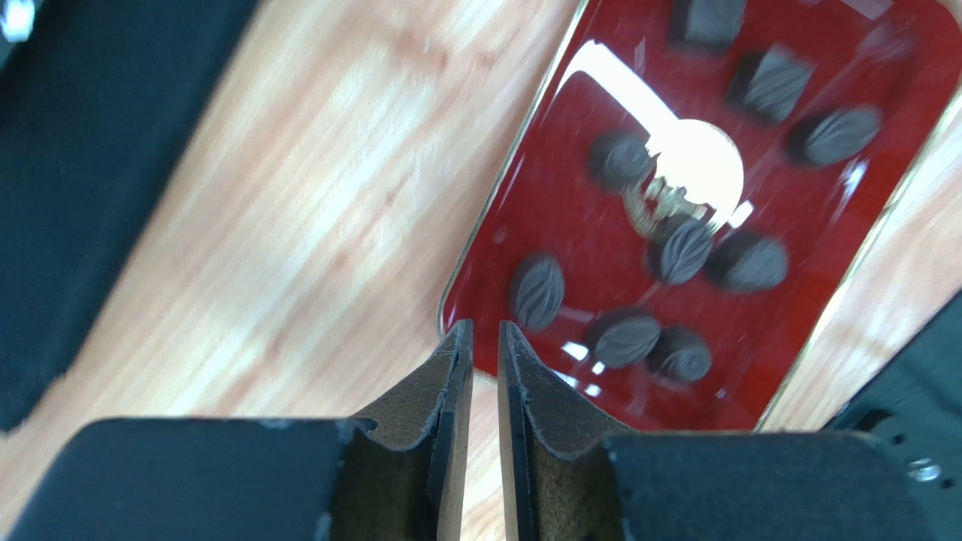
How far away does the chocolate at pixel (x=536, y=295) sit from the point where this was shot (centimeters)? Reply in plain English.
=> Roughly 22 centimetres from the viewpoint.
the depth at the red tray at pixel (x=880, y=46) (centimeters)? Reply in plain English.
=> 22 centimetres, roughly.
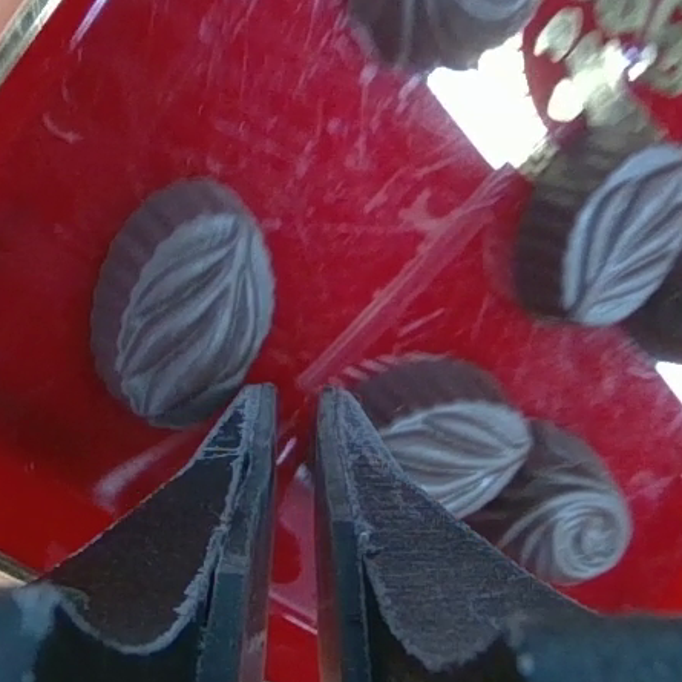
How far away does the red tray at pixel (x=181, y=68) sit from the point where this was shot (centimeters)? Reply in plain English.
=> Roughly 15 centimetres from the viewpoint.
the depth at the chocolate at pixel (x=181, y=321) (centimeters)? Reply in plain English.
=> 14 centimetres, roughly.
